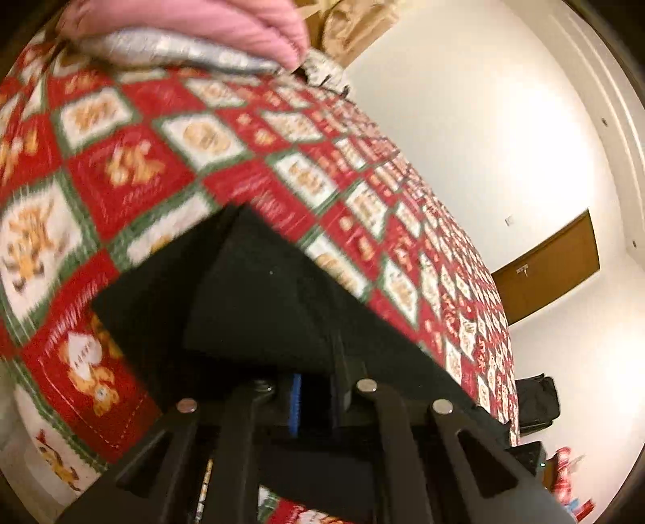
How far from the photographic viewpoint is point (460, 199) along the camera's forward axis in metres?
1.906

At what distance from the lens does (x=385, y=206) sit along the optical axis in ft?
1.505

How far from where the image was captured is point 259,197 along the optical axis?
0.217m

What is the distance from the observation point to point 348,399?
0.247ft

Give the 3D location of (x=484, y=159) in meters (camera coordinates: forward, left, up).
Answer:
(1.616, -1.497, 1.023)

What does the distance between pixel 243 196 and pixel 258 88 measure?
34.4 centimetres

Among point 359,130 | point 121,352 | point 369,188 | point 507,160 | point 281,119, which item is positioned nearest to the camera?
point 121,352

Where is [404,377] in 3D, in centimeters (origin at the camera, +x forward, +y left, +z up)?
(20.7, -8.4, -9.6)

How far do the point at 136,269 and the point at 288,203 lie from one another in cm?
16.2

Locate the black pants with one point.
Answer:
(258, 290)

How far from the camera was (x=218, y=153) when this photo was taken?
20.5 centimetres

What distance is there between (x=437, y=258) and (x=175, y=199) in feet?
1.858

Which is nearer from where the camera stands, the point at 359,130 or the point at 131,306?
the point at 131,306

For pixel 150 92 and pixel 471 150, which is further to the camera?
pixel 471 150

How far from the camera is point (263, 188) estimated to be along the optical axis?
0.226 meters

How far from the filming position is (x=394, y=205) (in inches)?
19.48

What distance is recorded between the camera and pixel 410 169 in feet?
3.397

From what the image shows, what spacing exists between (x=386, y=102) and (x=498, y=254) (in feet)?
6.095
